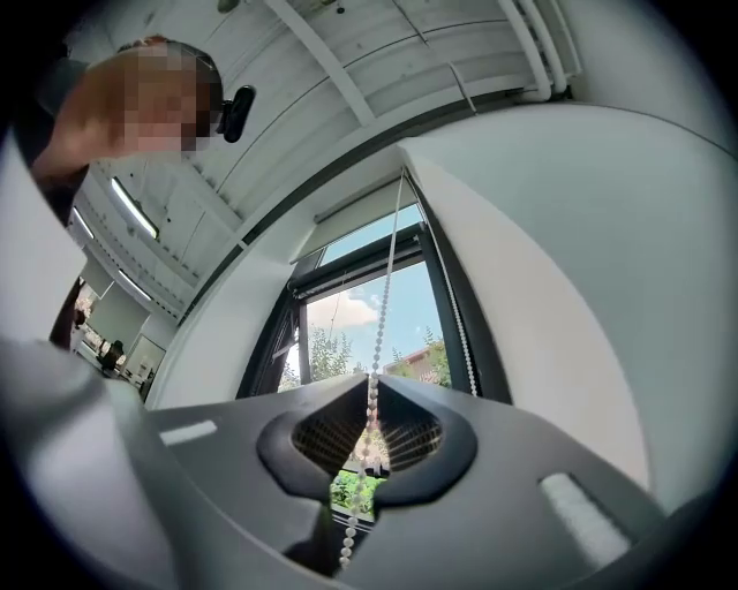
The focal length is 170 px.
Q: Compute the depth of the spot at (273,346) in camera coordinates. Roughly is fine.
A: Judging by eye, the spot at (273,346) is 0.63 metres from the camera.
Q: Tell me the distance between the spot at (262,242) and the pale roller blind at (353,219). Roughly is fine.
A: The distance of the spot at (262,242) from the pale roller blind at (353,219) is about 0.48 metres.
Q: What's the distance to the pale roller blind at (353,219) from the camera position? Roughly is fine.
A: The camera sees the pale roller blind at (353,219) at a depth of 0.89 metres.
